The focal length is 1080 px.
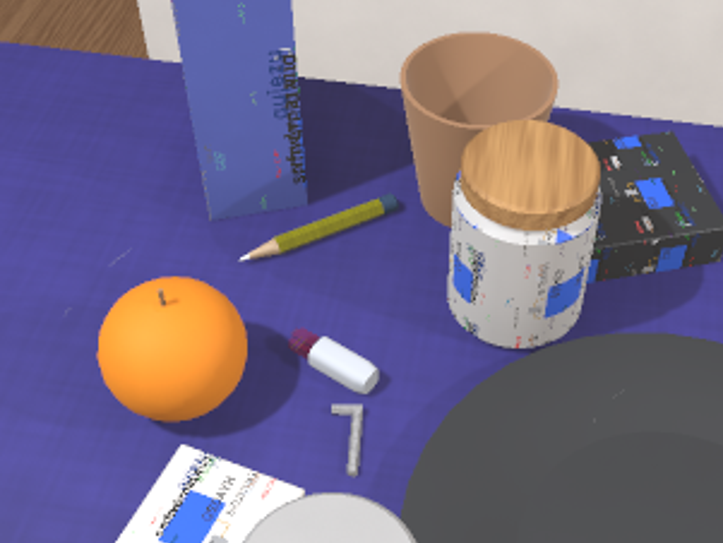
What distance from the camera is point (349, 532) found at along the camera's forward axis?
345 millimetres

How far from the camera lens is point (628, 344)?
55.4 centimetres

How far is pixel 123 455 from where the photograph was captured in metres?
0.54

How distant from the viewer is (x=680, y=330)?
0.58 metres

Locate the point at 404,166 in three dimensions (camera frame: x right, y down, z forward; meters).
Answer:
(0.028, -0.065, 0.674)

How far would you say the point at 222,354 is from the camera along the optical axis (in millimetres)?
514

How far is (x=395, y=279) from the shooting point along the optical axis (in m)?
0.61

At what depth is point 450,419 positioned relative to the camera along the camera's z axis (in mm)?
524

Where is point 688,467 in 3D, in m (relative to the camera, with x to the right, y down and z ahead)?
(0.160, 0.096, 0.516)

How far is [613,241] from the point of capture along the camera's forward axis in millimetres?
586

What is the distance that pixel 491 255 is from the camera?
0.52 metres
